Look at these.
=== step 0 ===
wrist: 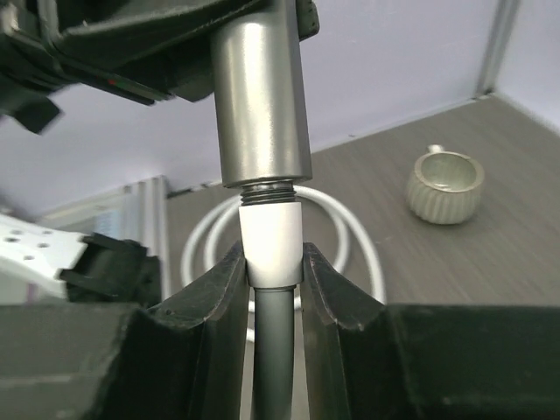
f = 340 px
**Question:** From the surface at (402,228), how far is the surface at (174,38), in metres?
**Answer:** About 0.455m

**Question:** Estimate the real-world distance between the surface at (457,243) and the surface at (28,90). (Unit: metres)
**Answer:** About 0.495m

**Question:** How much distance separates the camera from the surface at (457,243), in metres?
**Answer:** About 0.476m

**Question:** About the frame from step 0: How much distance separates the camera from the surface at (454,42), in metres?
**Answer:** About 0.667m

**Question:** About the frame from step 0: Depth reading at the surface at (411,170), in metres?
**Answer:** About 0.590m

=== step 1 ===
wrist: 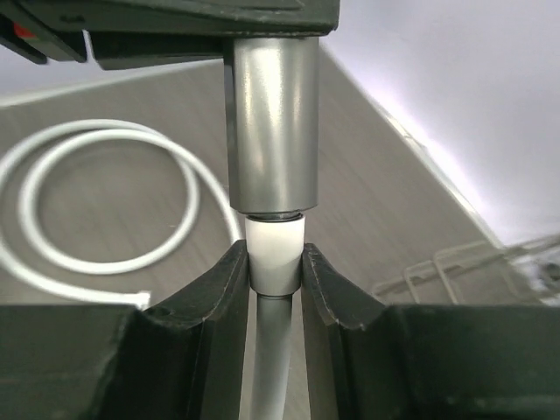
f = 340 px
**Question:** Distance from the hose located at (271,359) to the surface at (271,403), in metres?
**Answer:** About 0.020m

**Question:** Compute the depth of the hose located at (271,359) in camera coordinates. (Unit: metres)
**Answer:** About 0.131m

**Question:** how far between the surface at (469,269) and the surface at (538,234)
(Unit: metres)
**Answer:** About 0.149m

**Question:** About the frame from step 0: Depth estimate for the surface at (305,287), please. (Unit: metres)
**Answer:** About 0.108m

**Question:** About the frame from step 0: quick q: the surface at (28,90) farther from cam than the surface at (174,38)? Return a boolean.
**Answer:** True

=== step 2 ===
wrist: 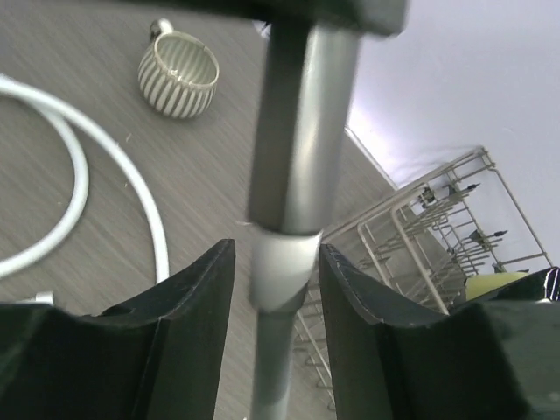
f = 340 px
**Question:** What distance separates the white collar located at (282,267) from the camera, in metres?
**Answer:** About 0.111m

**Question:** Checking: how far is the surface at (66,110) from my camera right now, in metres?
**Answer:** About 0.381m

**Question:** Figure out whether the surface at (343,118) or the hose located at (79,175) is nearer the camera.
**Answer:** The surface at (343,118)

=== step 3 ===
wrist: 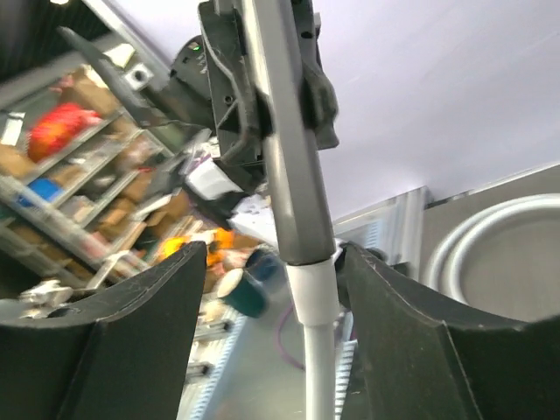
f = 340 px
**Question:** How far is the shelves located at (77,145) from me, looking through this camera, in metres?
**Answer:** About 2.652m

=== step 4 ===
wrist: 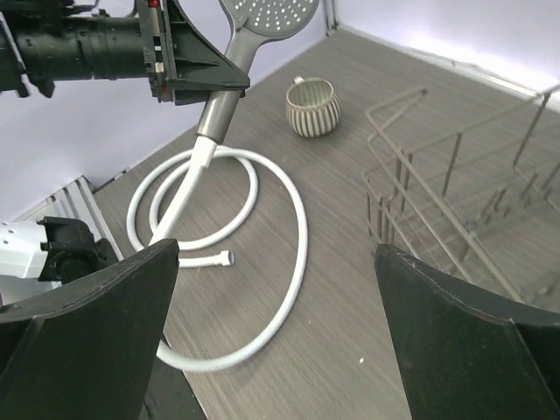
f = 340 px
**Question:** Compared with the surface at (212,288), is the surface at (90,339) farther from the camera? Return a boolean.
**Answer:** False

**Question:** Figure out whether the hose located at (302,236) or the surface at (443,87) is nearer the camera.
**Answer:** The hose located at (302,236)

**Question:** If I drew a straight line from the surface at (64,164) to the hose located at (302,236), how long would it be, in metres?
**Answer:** About 0.542m

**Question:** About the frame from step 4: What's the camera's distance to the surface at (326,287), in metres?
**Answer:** About 0.476m

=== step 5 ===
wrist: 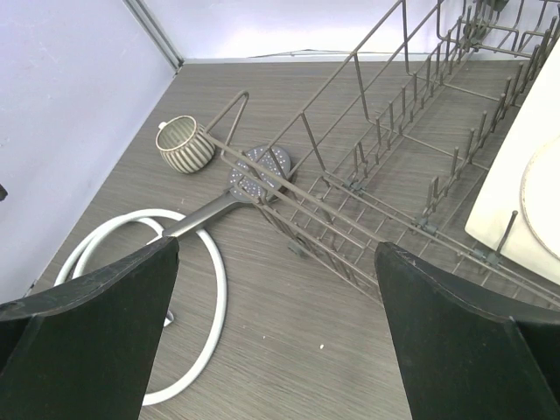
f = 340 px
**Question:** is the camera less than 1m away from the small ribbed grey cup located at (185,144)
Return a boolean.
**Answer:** True

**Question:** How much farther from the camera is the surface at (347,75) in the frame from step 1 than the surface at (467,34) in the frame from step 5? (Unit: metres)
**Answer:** 0.191m

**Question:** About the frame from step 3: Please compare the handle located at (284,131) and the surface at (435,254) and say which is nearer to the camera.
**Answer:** The handle located at (284,131)

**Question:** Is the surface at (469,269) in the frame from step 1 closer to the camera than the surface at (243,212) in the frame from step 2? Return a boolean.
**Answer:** False

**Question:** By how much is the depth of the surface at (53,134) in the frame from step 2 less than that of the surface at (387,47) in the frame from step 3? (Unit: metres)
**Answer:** 0.191m

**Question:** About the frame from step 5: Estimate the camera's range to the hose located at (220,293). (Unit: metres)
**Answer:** About 0.503m

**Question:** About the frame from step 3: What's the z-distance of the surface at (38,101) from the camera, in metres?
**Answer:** About 2.786m

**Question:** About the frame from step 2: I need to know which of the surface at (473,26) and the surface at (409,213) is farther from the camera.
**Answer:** The surface at (409,213)

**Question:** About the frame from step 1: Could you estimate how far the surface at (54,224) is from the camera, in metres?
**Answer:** About 0.419m

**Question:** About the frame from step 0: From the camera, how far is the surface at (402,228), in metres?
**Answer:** About 0.509m

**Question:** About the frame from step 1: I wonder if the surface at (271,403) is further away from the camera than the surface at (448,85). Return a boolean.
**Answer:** False

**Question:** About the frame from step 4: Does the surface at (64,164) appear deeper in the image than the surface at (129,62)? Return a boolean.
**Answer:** True

